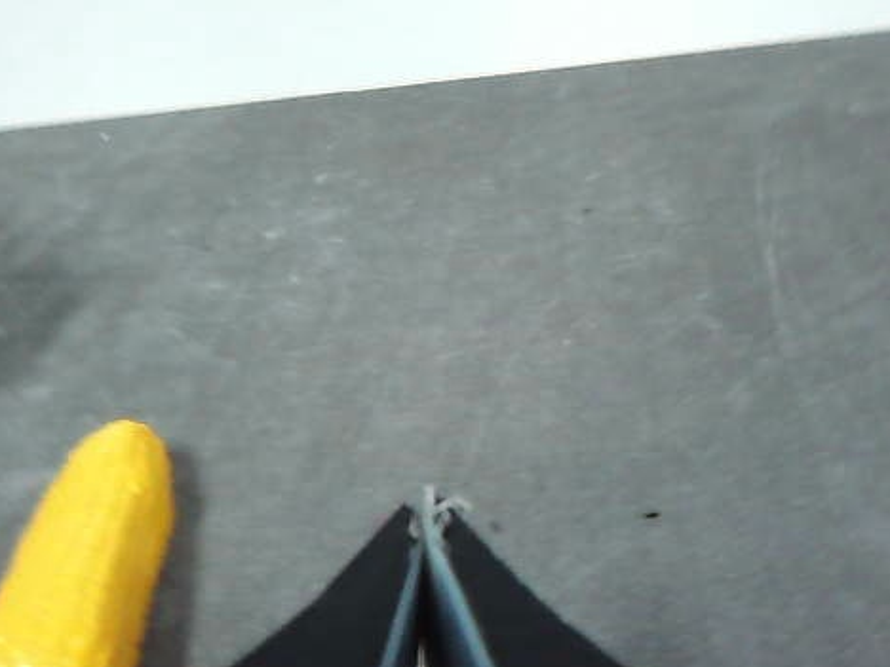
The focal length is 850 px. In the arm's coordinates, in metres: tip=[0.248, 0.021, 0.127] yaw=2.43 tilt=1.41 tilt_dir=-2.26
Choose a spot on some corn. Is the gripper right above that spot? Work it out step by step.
Corn: pixel (86, 561)
Spot straight below the gripper: below the image
Gap right in the image ≈ -0.115 m
Gap up in the image ≈ 0.089 m
Image right, in the arm's axes = (cos(yaw), sin(yaw)) = (cos(2.43), sin(2.43)) = (-0.757, 0.653)
Image up, in the arm's axes = (-sin(yaw), cos(yaw)) = (-0.653, -0.757)
Move = gap right · image right + gap up · image up = -0.115 · (-0.757, 0.653) + 0.089 · (-0.653, -0.757) = (0.029, -0.142) m
Target = tip + move = (0.248, 0.021) + (0.029, -0.142) = (0.277, -0.121) m
Distance to move = √(0.029² + (-0.142)²) = 0.145 m
Lined up (within 0.02 m)? 0.145 ≥ 0.02, so no
